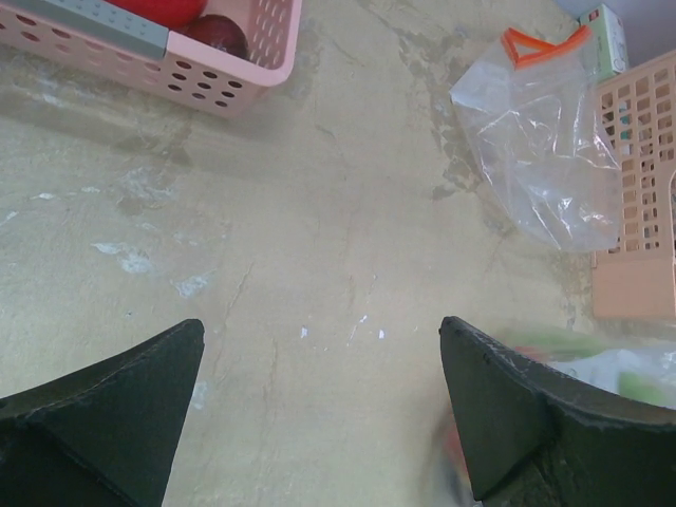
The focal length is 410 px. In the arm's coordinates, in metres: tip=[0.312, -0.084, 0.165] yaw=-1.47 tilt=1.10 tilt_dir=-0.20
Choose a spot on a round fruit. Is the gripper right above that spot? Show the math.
Round fruit: pixel (217, 31)
Where the gripper would land: (214, 330)
Gap right in the picture ≈ -0.023 m
Gap up in the picture ≈ 0.178 m
Picture right, in the arm's axes = (cos(yaw), sin(yaw)) = (cos(-1.47), sin(-1.47)) = (0.101, -0.995)
Picture up, in the arm's axes = (-sin(yaw), cos(yaw)) = (0.995, 0.101)
Move = gap right · picture right + gap up · picture up = -0.023 · (0.101, -0.995) + 0.178 · (0.995, 0.101) = (0.175, 0.041) m
Target = tip + move = (0.312, -0.084) + (0.175, 0.041) = (0.487, -0.043) m
Length of the move = √(0.175² + 0.041²) = 0.180 m
Lined up (within 0.02 m)? 0.180 ≥ 0.02, so no
